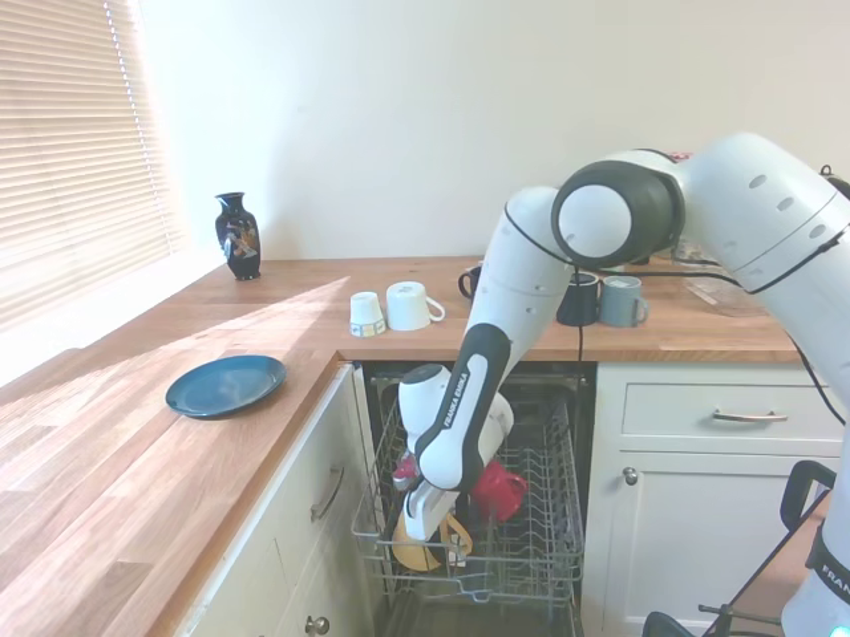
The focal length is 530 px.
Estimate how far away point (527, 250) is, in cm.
61.6
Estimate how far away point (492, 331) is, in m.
0.642
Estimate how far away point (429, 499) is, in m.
0.832
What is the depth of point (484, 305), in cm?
66.0
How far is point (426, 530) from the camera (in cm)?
82.8
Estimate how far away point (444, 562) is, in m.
0.899
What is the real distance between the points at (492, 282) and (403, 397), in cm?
25.9
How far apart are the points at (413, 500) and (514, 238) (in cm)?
44.3
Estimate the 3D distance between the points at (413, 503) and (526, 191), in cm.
49.7
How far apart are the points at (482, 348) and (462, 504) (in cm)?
43.1
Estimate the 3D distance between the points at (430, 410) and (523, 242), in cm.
31.5
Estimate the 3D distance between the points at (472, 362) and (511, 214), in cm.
18.8
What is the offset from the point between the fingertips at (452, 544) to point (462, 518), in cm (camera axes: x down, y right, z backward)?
-4.1, 2.0, -1.9
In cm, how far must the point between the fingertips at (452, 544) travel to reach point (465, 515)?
5.5
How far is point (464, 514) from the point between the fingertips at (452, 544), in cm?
5.6
